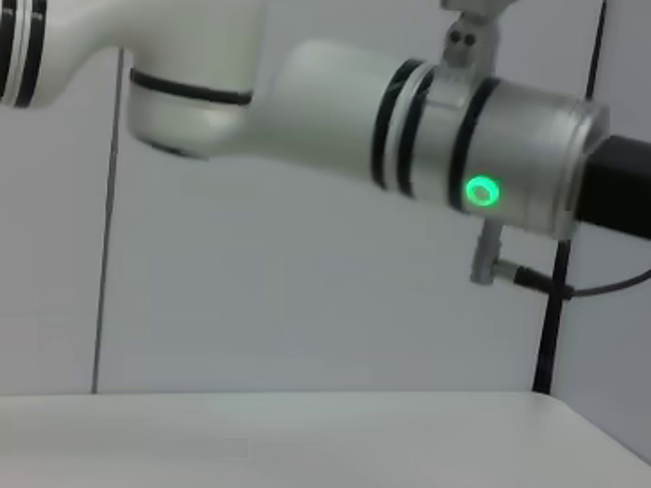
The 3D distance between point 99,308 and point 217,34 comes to 42cm.
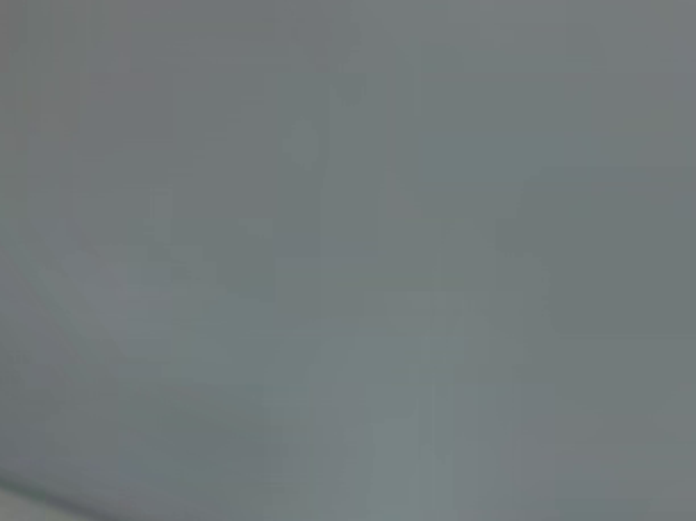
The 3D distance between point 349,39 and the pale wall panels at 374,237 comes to 7cm.
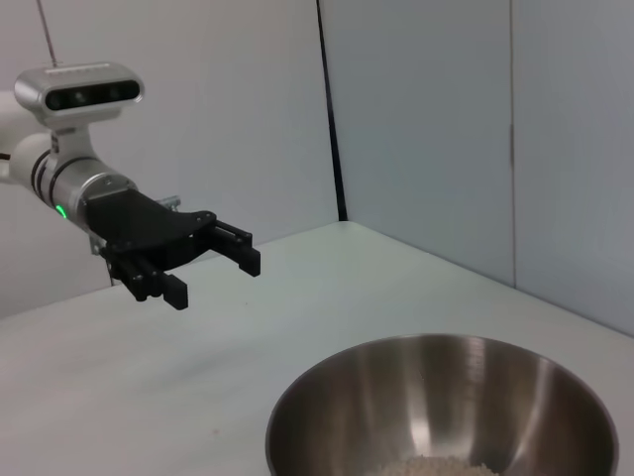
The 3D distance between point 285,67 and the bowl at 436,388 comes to 62cm.
